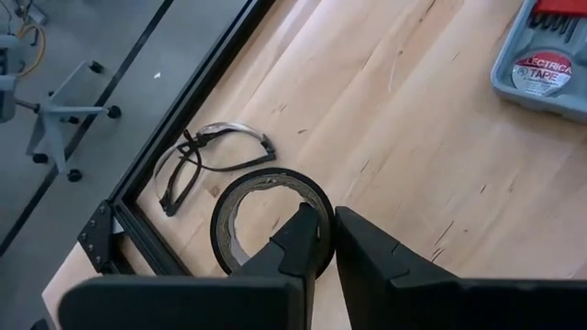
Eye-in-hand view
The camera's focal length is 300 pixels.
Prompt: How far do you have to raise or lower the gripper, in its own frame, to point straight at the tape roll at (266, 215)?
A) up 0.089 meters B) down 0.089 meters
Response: B) down 0.089 meters

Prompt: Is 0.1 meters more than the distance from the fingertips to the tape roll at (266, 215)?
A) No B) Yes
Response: A) No

